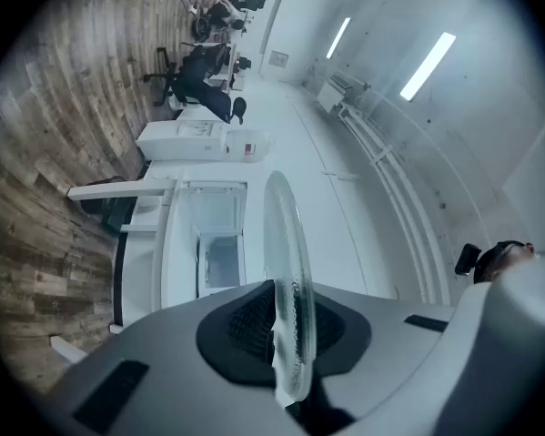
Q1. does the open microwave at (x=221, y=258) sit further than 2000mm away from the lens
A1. No.

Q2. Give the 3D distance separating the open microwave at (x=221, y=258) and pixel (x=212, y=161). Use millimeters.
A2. 1087mm.

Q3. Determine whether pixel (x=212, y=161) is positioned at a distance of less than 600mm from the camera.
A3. No.

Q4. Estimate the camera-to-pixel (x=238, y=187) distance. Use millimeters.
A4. 488mm.

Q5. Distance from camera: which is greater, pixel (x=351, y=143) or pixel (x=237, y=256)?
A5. Pixel (x=351, y=143).

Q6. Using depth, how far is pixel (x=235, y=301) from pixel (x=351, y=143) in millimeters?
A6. 3230mm.

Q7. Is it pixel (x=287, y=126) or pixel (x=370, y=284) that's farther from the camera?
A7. Pixel (x=287, y=126).

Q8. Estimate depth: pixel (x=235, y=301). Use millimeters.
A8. 75mm.

